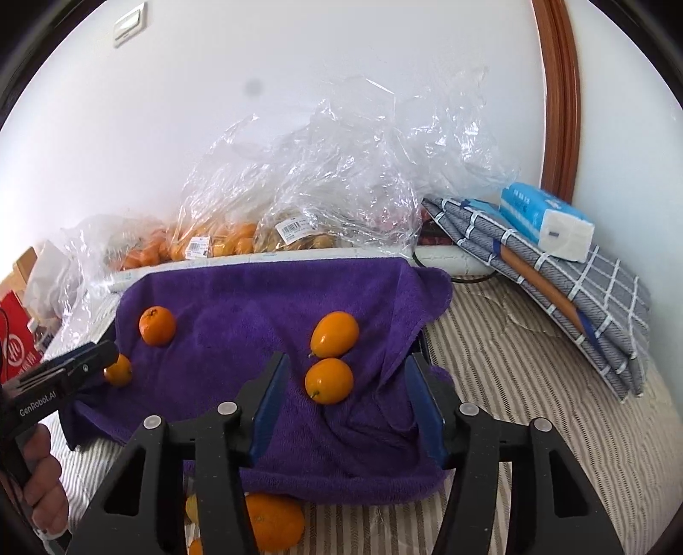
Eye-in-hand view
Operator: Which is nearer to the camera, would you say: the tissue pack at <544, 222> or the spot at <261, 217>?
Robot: the tissue pack at <544, 222>
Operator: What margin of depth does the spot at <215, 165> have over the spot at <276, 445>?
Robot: about 19.8 cm
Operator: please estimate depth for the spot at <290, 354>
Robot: about 20.6 cm
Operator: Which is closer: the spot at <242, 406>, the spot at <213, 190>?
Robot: the spot at <242, 406>
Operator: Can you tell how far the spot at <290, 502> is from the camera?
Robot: about 10.6 cm
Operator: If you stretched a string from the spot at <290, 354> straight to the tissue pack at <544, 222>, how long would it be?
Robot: about 29.8 cm
